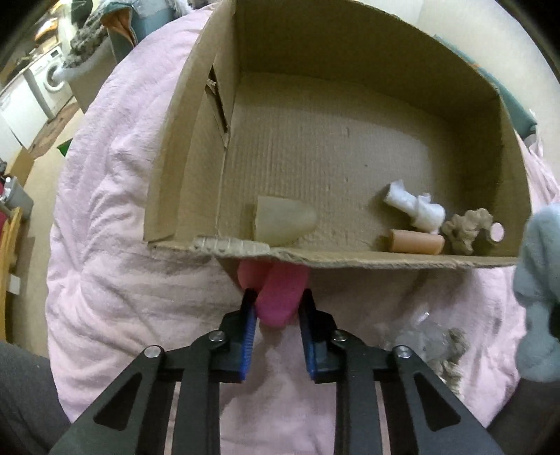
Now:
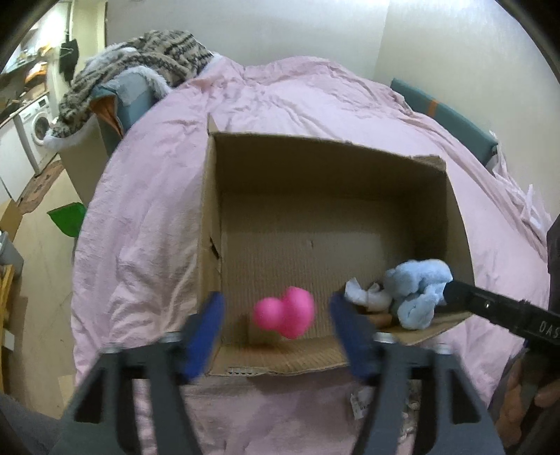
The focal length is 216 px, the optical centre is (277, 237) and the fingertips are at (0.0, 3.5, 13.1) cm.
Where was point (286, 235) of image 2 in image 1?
[317, 115]
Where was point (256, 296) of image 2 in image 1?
[269, 181]
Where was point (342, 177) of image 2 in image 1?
[390, 66]
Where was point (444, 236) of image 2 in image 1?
[499, 162]
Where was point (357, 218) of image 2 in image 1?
[402, 122]
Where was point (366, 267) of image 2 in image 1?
[411, 177]
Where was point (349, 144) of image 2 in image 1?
[401, 22]
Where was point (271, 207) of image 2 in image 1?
[300, 88]
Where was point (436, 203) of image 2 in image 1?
[490, 129]
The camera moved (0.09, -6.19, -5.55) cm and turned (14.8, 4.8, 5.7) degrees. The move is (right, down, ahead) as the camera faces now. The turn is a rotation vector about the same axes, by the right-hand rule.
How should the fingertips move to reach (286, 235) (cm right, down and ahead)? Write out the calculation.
In image 1: (317, 115)
Lens distortion: too large to triangulate
Depth: about 25.4 cm
Right of the camera = (x - centre x) * depth / focal length = (286 - 277) * 25.4 / 216 = 1.1 cm
Down from the camera = (y - centre y) * depth / focal length = (235 - 237) * 25.4 / 216 = -0.2 cm
Offset = (right, down, depth) - fingertips = (1.1, -0.2, 25.4) - (0.0, 3.5, 13.1) = (1.1, -3.7, 12.3) cm
Is that point where the fingertips would close? no
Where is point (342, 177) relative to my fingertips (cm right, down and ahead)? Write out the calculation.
In image 1: (390, 66)
Lens distortion: too large to triangulate
Depth: about 23.3 cm
Right of the camera: about 7.5 cm
Down from the camera: about -6.9 cm
Offset = (right, down, depth) - fingertips = (7.5, -6.9, 23.3) - (0.0, 3.5, 13.1) = (7.5, -10.4, 10.2) cm
Is that point where the fingertips would close? no
